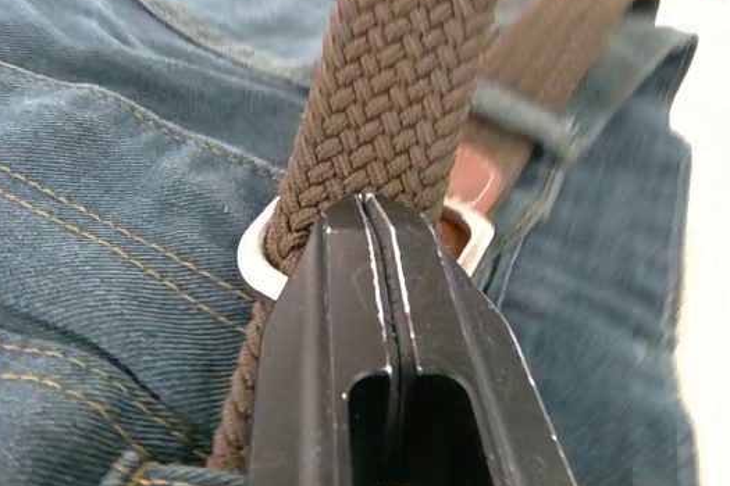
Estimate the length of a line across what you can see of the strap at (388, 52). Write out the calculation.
Real span: about 2.7 cm
Endpoints: (325, 34), (472, 77)
Span in the image = sqrt((472 - 325)^2 + (77 - 34)^2) = 153 px
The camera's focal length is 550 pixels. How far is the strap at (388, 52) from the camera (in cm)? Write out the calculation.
Depth = focal length * real span / span in the image = 550 * 2.7 / 153 = 9.7 cm
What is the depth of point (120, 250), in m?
0.110
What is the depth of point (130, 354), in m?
0.093
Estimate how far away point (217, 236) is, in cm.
11.7
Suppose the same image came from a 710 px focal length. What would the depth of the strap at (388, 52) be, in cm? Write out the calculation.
Depth = focal length * real span / span in the image = 710 * 2.7 / 153 = 12.5 cm
